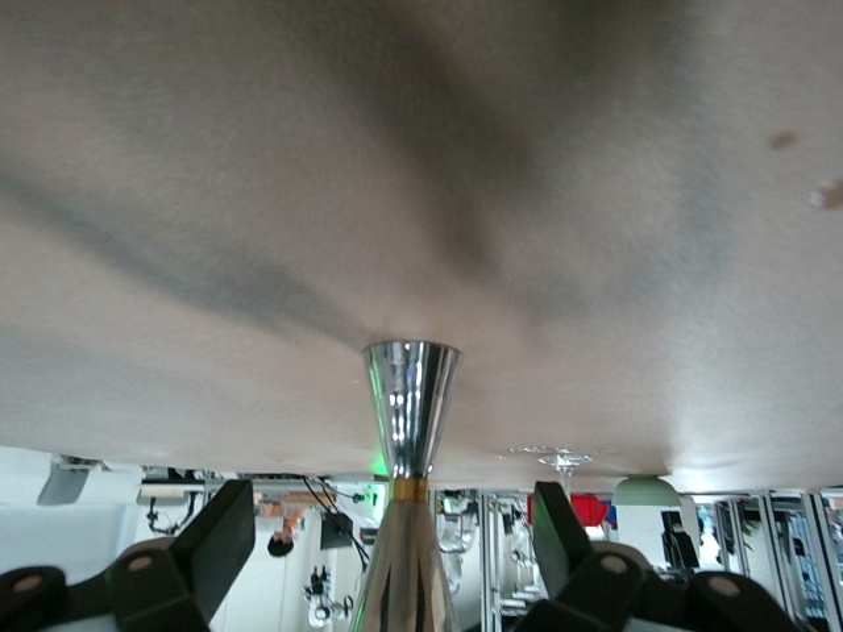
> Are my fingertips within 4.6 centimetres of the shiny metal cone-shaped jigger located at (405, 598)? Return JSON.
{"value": true}
